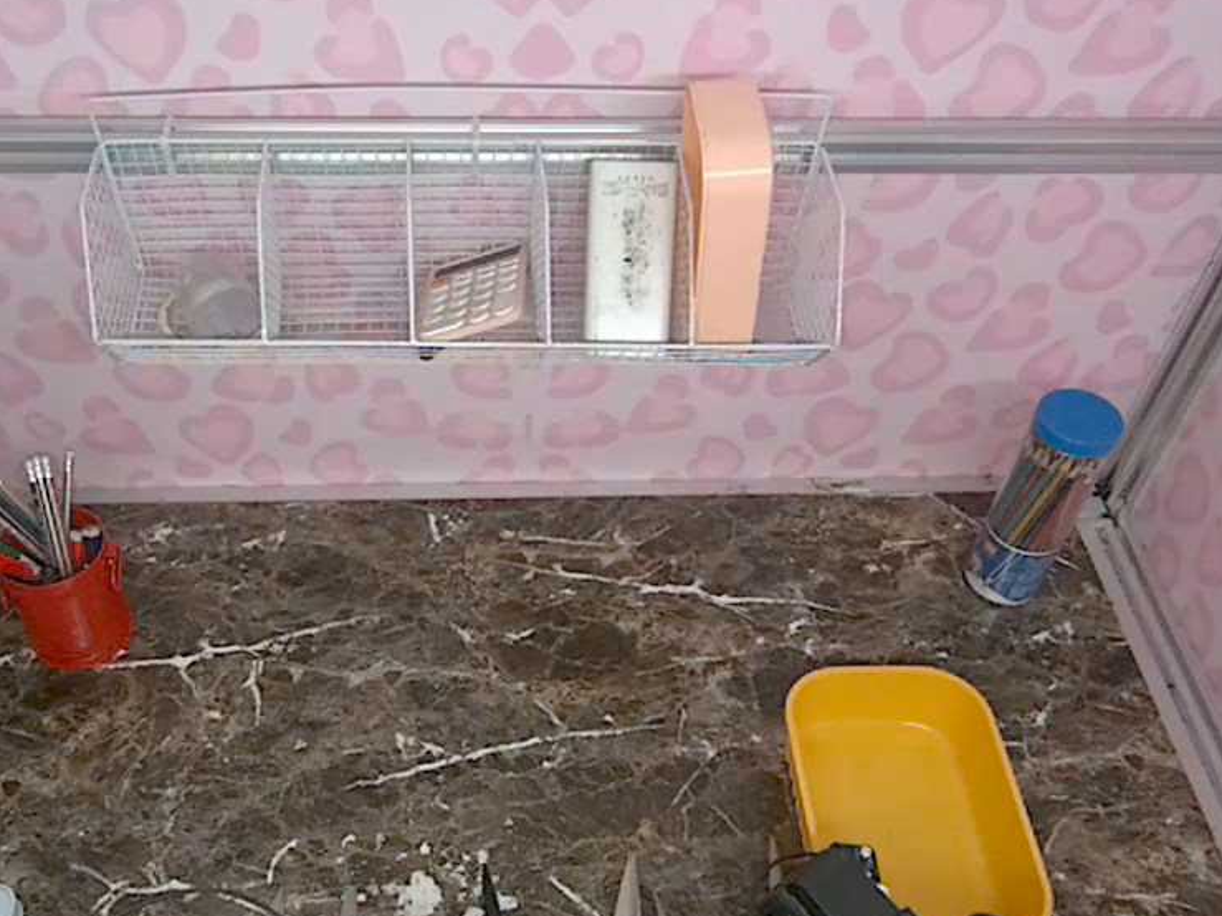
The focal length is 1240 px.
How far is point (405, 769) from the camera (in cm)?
102.9
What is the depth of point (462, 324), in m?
0.924
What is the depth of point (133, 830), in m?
1.003
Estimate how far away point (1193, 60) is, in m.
0.945
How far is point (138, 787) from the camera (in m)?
1.027
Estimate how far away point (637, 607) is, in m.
1.142
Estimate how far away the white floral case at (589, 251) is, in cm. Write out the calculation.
Opposite edges: (587, 343), (591, 159)
True size ≈ 13.7 cm
Apparent size = sqrt((591 - 587)^2 + (343 - 159)^2) = 184 px
Distance = focal length * true size / apparent size = 1240 * 13.7 / 184 = 92.3 cm
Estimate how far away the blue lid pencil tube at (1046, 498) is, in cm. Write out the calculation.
Opposite edges: (991, 607), (1100, 390)
True size ≈ 22.0 cm
Apparent size = sqrt((1100 - 991)^2 + (607 - 390)^2) = 243 px
Distance = focal length * true size / apparent size = 1240 * 22.0 / 243 = 112.3 cm
